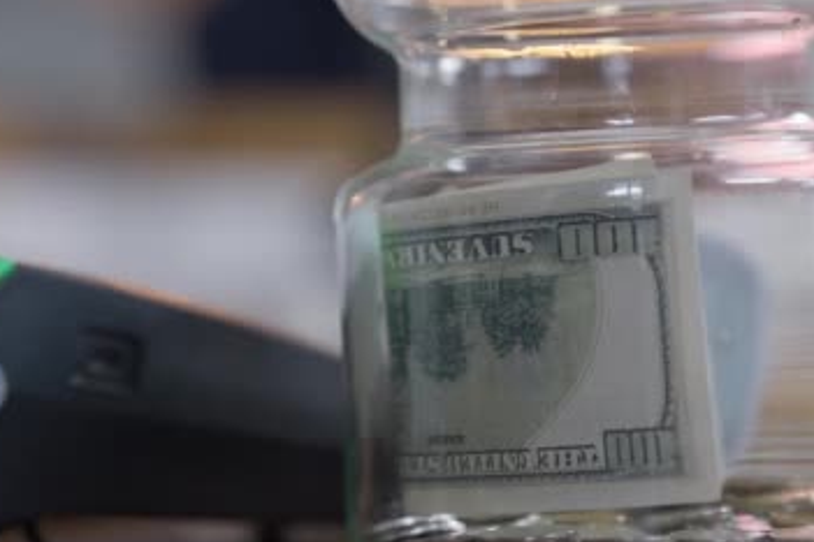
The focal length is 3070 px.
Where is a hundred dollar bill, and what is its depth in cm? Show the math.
Pixel: (548, 343)
Endpoints: (534, 177), (571, 506)
Apparent span = sqrt((571 - 534)^2 + (506 - 177)^2) = 331 px
Physical span ≈ 6.7 cm
Distance = focal length * physical span / apparent span = 3070 * 6.7 / 331 = 62.1 cm
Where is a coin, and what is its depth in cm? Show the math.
Pixel: (522, 538)
Endpoints: (471, 540), (576, 536)
Apparent span = sqrt((576 - 471)^2 + (540 - 536)^2) = 105 px
Physical span ≈ 2.1 cm
Distance = focal length * physical span / apparent span = 3070 * 2.1 / 105 = 61.4 cm
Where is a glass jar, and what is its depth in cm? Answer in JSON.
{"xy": [624, 274], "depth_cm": 61.7}
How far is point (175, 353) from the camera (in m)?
0.712
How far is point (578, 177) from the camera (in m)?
0.626
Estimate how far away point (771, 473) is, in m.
0.663
